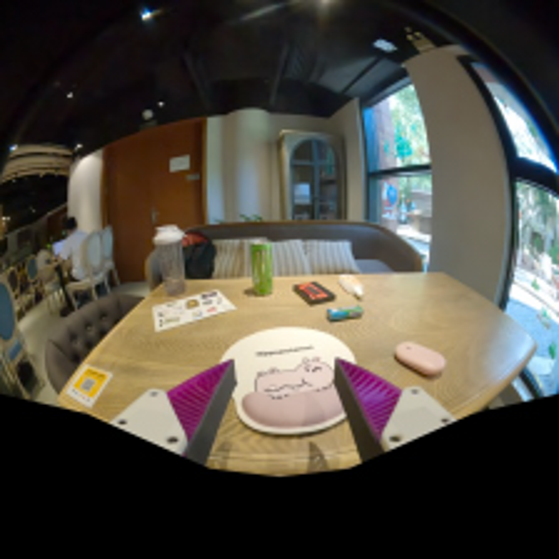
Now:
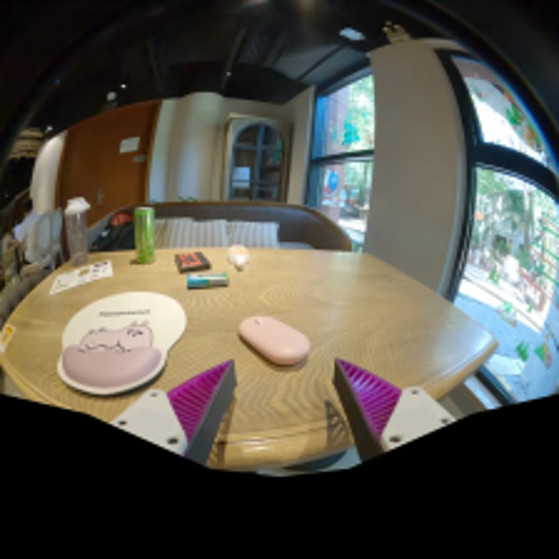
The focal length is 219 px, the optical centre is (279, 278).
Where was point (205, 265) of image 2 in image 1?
[330, 297]
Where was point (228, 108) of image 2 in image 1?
[277, 124]
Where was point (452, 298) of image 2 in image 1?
[505, 305]
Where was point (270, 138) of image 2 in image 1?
[322, 152]
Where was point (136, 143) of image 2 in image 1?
[186, 162]
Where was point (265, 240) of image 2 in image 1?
[344, 259]
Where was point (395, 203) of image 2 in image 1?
[456, 219]
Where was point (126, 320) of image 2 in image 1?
[294, 358]
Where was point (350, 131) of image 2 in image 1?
[402, 143]
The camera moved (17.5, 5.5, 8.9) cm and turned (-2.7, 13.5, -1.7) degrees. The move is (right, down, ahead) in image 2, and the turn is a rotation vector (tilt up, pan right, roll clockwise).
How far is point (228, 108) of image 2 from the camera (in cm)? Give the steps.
In image 1: (277, 124)
Lens distortion: too large to triangulate
Depth ≈ 242.5 cm
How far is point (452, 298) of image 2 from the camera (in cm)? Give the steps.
In image 1: (505, 305)
Lens distortion: too large to triangulate
Depth ≈ 89.8 cm
